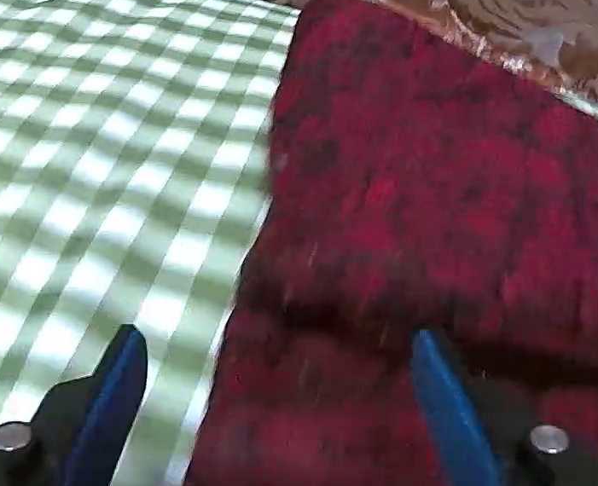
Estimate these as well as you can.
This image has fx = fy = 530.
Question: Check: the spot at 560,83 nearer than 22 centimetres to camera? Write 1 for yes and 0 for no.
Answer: 0

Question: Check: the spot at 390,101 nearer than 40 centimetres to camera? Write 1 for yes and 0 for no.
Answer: 1

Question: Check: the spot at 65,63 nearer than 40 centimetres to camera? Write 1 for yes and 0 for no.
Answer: 1

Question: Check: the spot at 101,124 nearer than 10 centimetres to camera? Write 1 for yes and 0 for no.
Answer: 0

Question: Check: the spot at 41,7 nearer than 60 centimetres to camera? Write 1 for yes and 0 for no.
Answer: 1

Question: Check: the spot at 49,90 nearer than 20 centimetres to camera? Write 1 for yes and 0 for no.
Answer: 0

